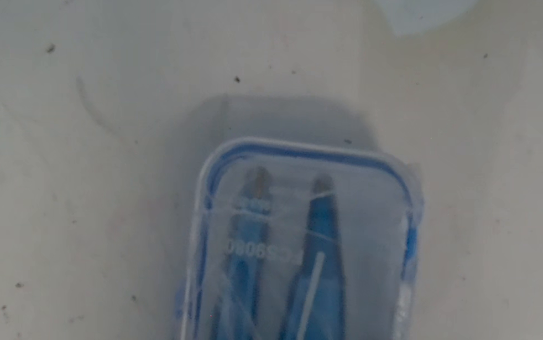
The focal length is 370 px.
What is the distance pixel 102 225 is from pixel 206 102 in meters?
0.041

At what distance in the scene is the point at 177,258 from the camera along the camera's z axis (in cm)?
9.9

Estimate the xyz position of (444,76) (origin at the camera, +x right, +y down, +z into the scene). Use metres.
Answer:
(0.047, -0.023, 0.103)

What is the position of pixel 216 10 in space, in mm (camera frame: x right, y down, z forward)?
(-14, -38, 100)

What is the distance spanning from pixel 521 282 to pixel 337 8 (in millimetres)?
86

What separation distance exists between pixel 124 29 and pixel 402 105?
0.075 meters

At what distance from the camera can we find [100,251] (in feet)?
0.320

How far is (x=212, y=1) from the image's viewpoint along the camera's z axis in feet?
0.329

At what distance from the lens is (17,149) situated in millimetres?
97

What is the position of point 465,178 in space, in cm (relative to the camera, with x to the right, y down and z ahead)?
(5.3, 0.3, 10.3)

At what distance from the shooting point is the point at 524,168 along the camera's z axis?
103mm

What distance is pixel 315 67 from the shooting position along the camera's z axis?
0.101 metres

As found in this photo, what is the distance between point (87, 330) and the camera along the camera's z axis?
0.097 meters

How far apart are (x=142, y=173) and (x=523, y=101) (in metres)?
0.104

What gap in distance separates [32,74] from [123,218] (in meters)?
0.041

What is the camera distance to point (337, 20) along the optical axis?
102 mm

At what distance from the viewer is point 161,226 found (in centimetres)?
9.9
